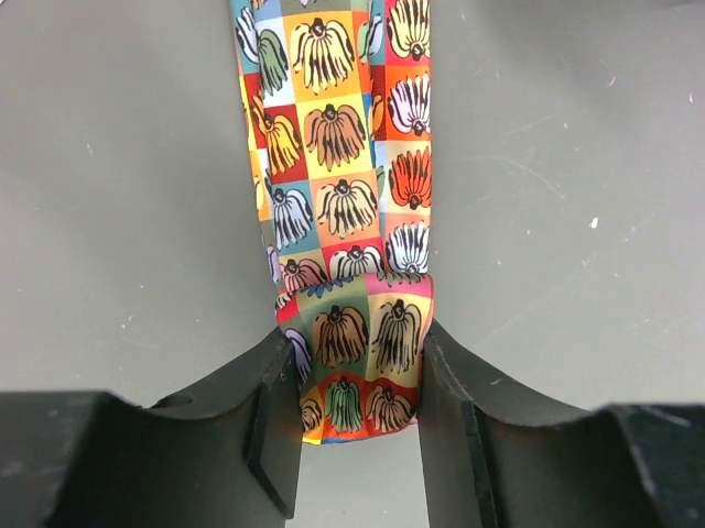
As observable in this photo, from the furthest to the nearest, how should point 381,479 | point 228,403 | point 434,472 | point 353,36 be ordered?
point 381,479 → point 353,36 → point 434,472 → point 228,403

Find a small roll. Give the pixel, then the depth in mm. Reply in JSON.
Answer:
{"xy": [358, 369], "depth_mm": 115}

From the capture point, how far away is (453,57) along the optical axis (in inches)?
5.19

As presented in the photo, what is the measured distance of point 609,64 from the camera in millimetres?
133

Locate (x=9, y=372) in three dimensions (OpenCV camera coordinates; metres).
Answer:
(-0.126, 0.039, 0.153)

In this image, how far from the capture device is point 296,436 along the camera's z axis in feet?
0.365

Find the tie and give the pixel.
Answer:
[343, 165]

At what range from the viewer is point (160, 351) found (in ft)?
0.502

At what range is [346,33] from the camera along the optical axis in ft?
0.395

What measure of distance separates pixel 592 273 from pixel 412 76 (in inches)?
3.58

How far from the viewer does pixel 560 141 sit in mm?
139

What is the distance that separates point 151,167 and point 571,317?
0.152m

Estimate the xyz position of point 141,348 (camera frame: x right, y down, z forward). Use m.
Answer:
(-0.077, 0.030, 0.153)

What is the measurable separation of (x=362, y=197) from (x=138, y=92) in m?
0.078

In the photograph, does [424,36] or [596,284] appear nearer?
[424,36]

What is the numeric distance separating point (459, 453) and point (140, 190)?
0.125 meters

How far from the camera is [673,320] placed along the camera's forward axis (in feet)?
0.505

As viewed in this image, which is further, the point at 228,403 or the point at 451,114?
the point at 451,114

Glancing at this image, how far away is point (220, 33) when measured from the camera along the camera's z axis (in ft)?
0.425
